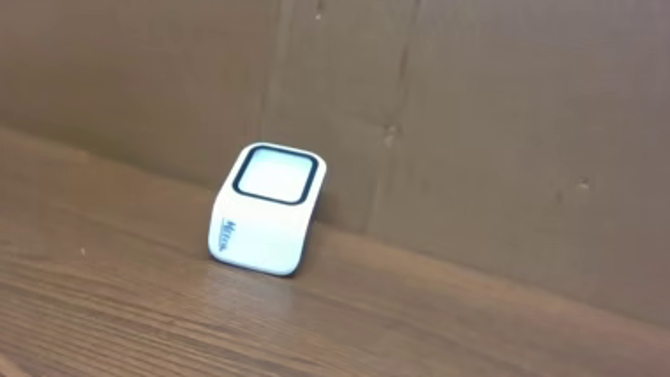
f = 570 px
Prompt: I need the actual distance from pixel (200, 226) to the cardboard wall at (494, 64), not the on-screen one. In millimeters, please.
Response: Approximately 331 millimeters.

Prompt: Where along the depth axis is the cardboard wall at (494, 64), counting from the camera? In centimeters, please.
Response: I'd say 57.6 centimeters.

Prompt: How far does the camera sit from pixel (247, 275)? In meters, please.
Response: About 0.517 meters from the camera.

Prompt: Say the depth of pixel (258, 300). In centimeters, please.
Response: Its depth is about 48.1 centimeters.

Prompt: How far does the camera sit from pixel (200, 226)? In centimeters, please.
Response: The depth is 59.6 centimeters.

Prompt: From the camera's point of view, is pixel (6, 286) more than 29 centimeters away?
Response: yes

